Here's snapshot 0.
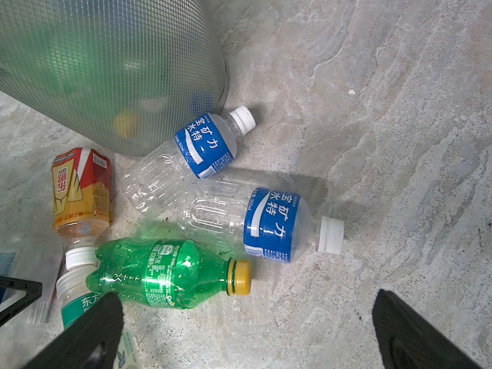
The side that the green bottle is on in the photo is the left.
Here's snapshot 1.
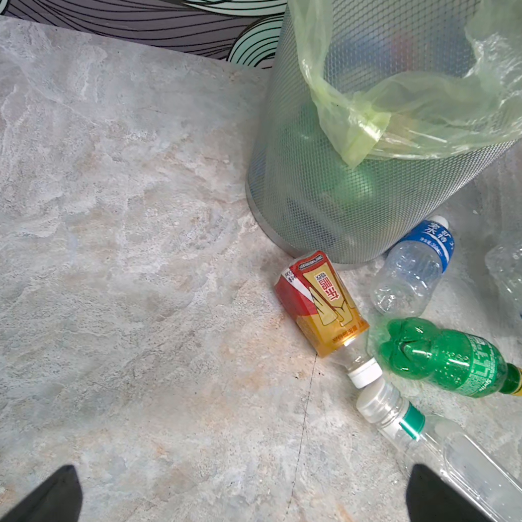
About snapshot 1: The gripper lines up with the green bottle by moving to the right.
